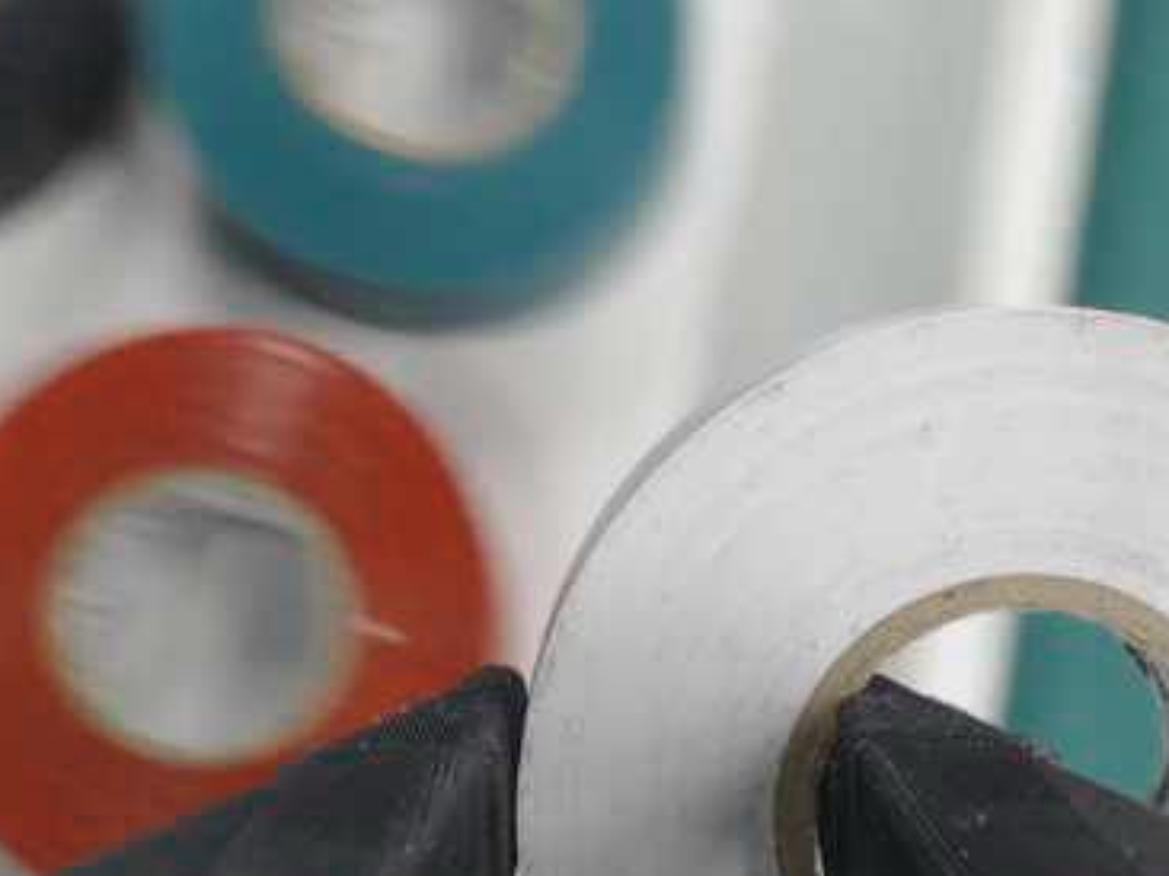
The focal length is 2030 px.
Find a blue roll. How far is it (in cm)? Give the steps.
Location: (420, 84)
Edge pixels: (177, 107), (672, 107)
Apparent size = 672 − 177 = 495 px
True size ≈ 6.2 cm
Distance = focal length × true size ÷ apparent size = 2030 × 6.2 ÷ 495 = 25.4 cm
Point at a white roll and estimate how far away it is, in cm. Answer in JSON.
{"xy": [1122, 471], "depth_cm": 13.2}
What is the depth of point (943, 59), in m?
0.25
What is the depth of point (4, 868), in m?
0.25
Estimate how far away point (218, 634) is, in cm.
25.2
